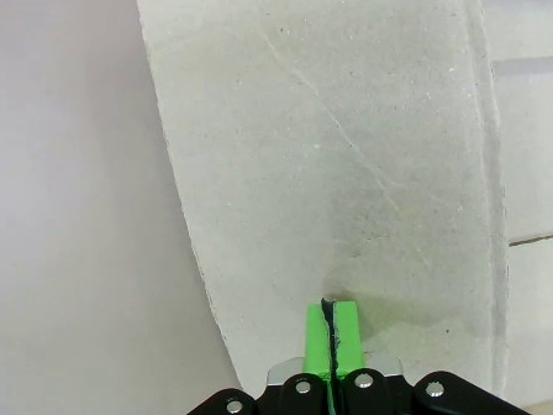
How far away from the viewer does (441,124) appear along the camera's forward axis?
128 mm

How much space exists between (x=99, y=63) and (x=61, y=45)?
2.8 centimetres

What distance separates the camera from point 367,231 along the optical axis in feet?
0.470

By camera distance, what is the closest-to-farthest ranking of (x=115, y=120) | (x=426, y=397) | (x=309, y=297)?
(x=426, y=397), (x=309, y=297), (x=115, y=120)

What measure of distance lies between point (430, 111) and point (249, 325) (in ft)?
0.324

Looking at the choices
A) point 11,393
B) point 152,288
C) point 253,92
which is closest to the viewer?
point 253,92

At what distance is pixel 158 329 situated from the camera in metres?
0.258

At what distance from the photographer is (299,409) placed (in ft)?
0.313

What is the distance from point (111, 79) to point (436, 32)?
165mm

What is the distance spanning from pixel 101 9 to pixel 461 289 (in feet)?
0.696

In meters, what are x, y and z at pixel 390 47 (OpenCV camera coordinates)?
(0.033, -0.047, 0.123)

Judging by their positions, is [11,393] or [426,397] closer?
[426,397]

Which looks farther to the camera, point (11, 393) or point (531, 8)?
point (11, 393)

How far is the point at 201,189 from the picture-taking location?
150mm

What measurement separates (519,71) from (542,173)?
0.177ft

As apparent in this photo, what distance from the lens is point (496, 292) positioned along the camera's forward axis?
0.467 feet

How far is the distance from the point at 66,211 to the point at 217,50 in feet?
0.523

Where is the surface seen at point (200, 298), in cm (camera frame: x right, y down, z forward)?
(-4.3, 5.1, 24.7)

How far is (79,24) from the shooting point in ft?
0.685

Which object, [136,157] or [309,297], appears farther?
[136,157]

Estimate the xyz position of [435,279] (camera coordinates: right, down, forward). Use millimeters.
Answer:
(54, 25, 144)

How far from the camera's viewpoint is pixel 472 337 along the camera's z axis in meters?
0.148

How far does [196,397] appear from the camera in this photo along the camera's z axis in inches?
10.67
